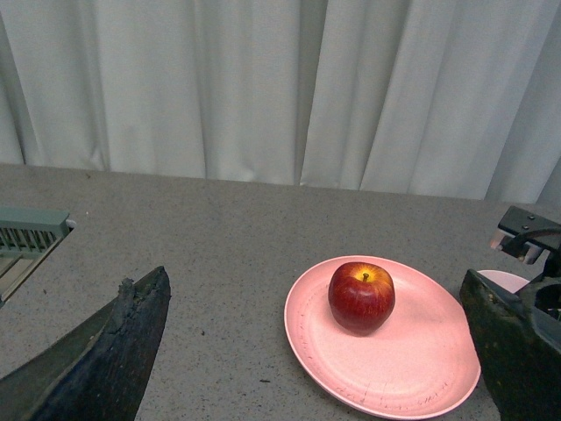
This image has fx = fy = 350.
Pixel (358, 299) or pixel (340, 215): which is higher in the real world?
Pixel (358, 299)

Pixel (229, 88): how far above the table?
0.193 m

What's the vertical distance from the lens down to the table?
0.352 m

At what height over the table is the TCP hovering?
0.282 m

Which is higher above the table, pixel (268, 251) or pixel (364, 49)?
Pixel (364, 49)

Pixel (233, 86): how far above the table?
0.197 m

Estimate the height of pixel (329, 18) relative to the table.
0.319 m

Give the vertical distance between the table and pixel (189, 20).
0.302 m

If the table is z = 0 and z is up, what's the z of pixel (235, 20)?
0.306 m

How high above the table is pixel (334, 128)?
0.136 m

